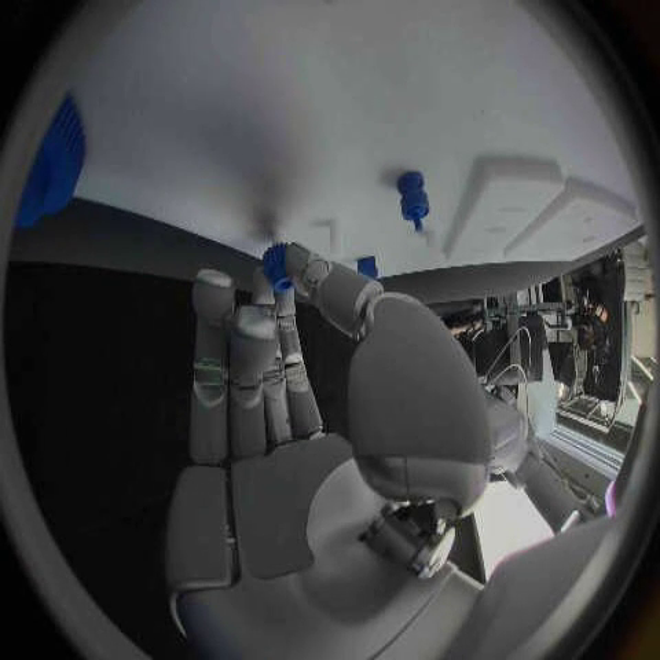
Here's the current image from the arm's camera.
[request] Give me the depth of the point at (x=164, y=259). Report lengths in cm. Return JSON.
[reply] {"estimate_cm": 13.2}
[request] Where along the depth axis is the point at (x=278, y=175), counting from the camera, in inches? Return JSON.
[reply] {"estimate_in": 2.8}
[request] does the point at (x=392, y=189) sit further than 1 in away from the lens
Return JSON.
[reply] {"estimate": true}
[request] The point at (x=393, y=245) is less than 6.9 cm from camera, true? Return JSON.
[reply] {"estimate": false}
